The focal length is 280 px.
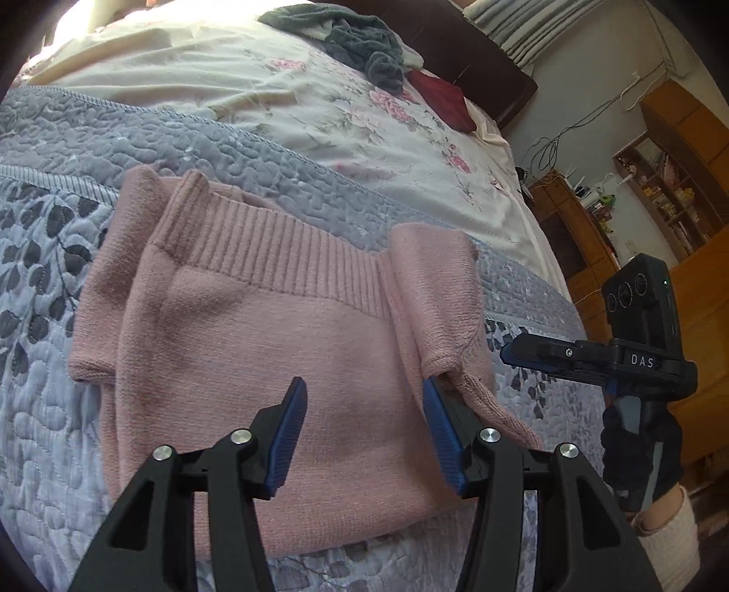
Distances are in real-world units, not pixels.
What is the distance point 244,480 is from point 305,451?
0.12 meters

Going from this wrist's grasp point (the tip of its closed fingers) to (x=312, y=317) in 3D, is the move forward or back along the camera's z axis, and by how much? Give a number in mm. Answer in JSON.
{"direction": "forward", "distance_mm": 71}

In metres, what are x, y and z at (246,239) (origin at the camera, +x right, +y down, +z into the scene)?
(-0.090, -0.054, 0.196)

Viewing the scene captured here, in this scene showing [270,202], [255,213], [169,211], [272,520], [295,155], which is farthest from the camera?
[295,155]

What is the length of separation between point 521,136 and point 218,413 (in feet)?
7.51

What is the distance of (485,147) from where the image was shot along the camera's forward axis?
105.1 cm

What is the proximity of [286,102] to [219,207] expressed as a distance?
30.8 cm

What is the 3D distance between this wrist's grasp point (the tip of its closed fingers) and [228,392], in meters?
0.09

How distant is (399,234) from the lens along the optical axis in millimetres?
264

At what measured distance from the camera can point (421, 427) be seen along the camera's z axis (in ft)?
0.76

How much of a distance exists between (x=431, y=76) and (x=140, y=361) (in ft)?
4.70

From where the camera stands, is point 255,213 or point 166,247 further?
point 255,213

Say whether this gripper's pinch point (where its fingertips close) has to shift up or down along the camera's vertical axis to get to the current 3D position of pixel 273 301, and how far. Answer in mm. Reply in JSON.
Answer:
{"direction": "up", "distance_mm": 41}

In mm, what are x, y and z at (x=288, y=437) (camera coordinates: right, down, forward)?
(-26, 44, 87)

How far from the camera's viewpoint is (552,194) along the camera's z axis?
172.4cm

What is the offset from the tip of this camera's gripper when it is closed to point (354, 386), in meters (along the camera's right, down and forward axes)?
(-0.007, 0.021, 0.072)

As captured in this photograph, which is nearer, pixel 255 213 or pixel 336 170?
pixel 255 213

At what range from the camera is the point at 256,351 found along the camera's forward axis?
0.570 ft

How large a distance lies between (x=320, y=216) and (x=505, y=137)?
2.01 metres

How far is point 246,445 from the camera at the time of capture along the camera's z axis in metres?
0.07

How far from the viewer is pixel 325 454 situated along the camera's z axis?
177 mm

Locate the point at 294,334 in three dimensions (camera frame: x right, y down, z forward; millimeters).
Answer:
(-49, 16, 191)

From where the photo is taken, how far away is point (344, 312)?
0.22m

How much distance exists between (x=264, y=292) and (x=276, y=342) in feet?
0.13

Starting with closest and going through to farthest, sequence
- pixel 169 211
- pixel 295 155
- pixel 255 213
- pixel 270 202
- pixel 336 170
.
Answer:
pixel 169 211, pixel 255 213, pixel 270 202, pixel 295 155, pixel 336 170

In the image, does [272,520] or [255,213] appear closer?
[272,520]

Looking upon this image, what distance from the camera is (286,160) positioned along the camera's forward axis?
0.958ft
